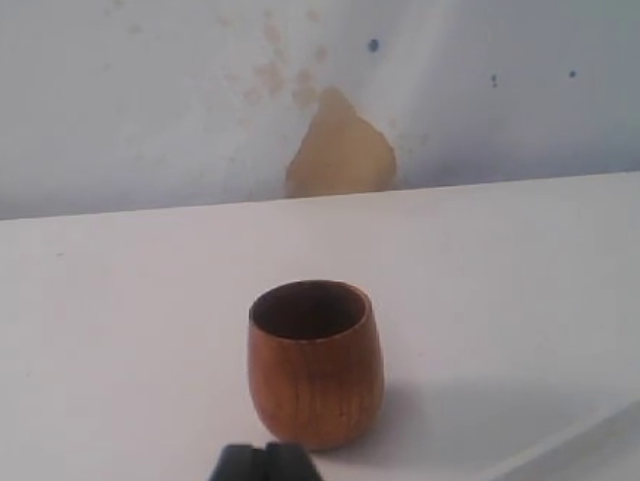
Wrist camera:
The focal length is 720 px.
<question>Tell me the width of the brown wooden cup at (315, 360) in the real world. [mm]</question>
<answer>72</answer>
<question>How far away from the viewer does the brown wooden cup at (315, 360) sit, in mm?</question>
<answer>359</answer>
